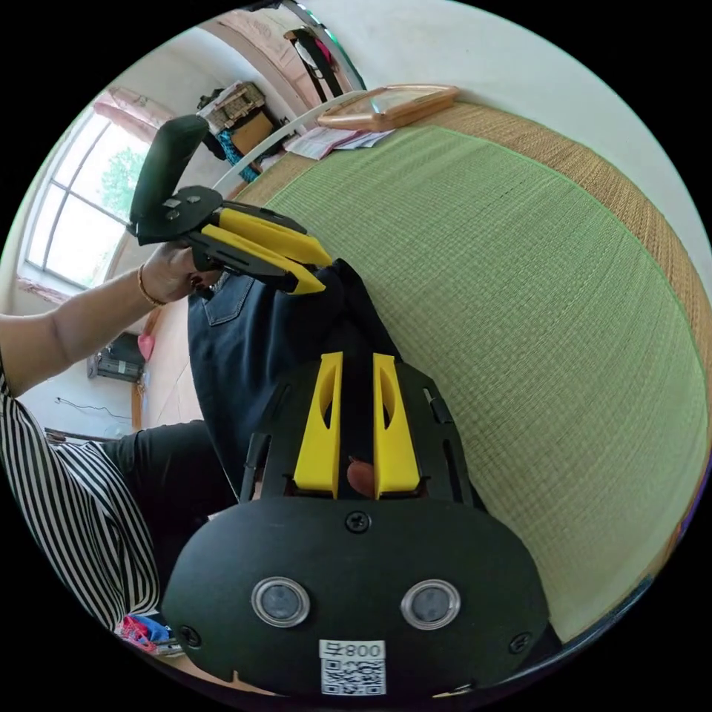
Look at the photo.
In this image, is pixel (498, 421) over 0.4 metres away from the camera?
no
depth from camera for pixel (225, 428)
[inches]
15.7 inches
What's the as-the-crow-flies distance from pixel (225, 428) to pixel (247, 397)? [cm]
10.0 centimetres
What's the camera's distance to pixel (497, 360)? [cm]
27.7 centimetres
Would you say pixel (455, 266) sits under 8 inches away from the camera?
no
